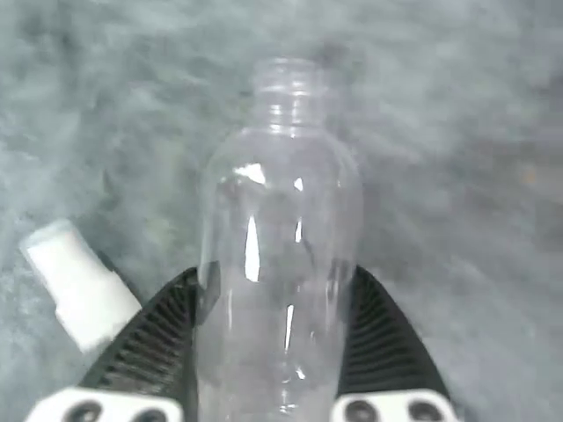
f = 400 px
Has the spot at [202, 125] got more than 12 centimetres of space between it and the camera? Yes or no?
Yes
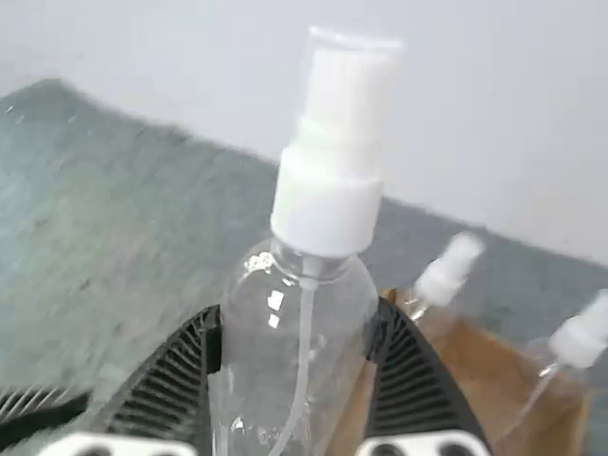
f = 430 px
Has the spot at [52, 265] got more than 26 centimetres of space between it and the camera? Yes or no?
Yes
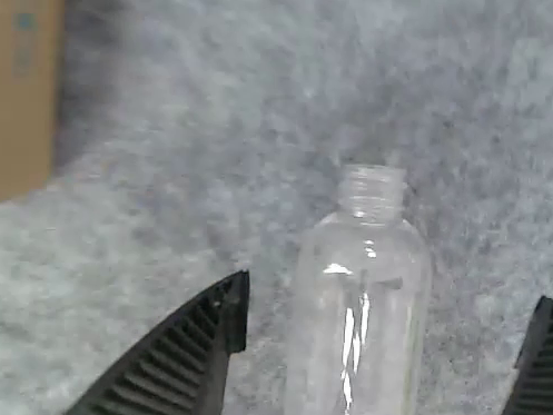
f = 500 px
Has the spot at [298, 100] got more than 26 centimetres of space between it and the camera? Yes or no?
No
